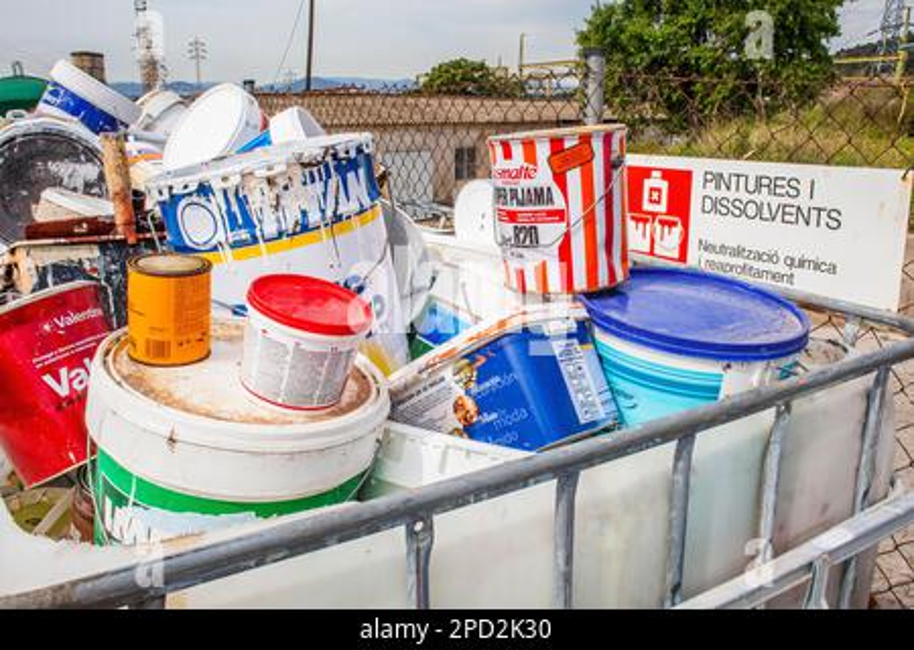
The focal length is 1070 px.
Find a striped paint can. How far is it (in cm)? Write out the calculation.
Pixel: (561, 208)
Edges: (557, 128), (565, 293)
Span in pixels = √((565 - 557)² + (293 - 128)²) = 165 px
Physical span ≈ 21.8 cm
Distance from the camera = focal length · physical span / span in pixels = 1070 · 21.8 / 165 = 141.4 cm
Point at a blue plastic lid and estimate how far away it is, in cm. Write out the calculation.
Pixel: (699, 315)
Edges: (581, 299), (807, 332)
Span in pixels = √((807 - 581)² + (332 - 299)²) = 228 px
Physical span ≈ 29.1 cm
Distance from the camera = focal length · physical span / span in pixels = 1070 · 29.1 / 228 = 136.6 cm
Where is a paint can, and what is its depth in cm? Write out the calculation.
Pixel: (216, 445)
Edges: (98, 449), (378, 437)
Span in pixels = √((378 - 98)² + (449 - 437)²) = 280 px
Physical span ≈ 28.8 cm
Distance from the camera = focal length · physical span / span in pixels = 1070 · 28.8 / 280 = 110.1 cm
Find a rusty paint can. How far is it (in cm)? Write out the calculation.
Pixel: (169, 309)
Edges: (169, 252), (169, 364)
Span in pixels = 364 - 252 = 112 px
Physical span ≈ 12.3 cm
Distance from the camera = focal length · physical span / span in pixels = 1070 · 12.3 / 112 = 117.5 cm
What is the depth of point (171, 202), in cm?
140.1
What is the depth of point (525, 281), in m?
1.444
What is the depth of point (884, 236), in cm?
158.7
